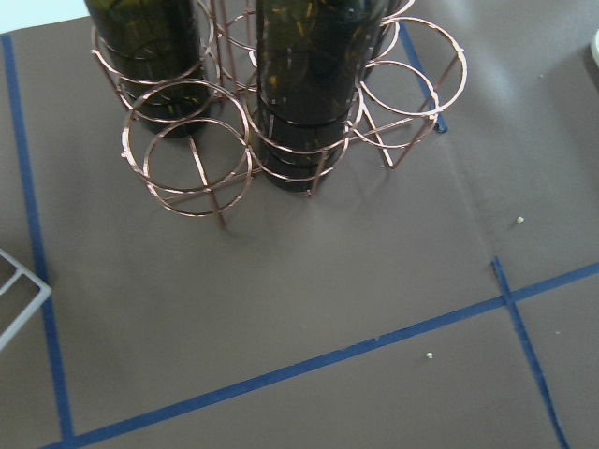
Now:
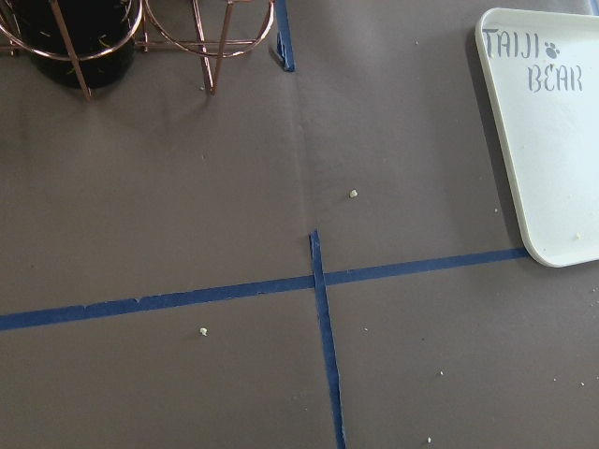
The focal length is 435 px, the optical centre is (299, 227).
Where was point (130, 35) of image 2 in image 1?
[341, 148]
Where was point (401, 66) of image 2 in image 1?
[533, 101]
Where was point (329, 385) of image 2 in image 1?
[538, 384]
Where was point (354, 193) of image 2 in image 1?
[520, 219]
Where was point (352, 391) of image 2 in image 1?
[558, 386]
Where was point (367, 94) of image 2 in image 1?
[510, 133]
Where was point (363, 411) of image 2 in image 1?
[571, 401]
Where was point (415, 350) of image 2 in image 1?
out of view
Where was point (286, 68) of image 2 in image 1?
[441, 131]
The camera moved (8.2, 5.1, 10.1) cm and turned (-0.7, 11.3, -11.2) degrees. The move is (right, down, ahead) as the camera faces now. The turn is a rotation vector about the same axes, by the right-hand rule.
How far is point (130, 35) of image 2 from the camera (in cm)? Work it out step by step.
Match in image 1: (341, 148)
Lens distortion: small
Corrected for the turn = (341, 148) rotated by (0.7, -11.3, 11.2) degrees = (271, 144)
Shift in x = 271 - 130 = 141 px
Pixels from centre = 271 - 299 = -28 px
Depth = (focal length * move right - pixels from centre * move ahead) / shift = (435 * 8.2 - (-28) * 10.1) / 141 = (3567 - (-282.8)) / 141 = 3849.8 / 141 = 27.3 cm
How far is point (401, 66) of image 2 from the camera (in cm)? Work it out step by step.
Match in image 1: (533, 101)
Lens distortion: small
Corrected for the turn = (533, 101) rotated by (0.7, -11.3, 11.2) degrees = (451, 142)
Shift in y = 142 - 66 = 76 px
Pixels from centre = 142 - 227 = -85 px
Depth = (focal length * move down - pixels from centre * move ahead) / shift = (435 * 5.1 - (-85) * 10.1) / 76 = (2218.5 - (-858.5)) / 76 = 3077 / 76 = 40.5 cm
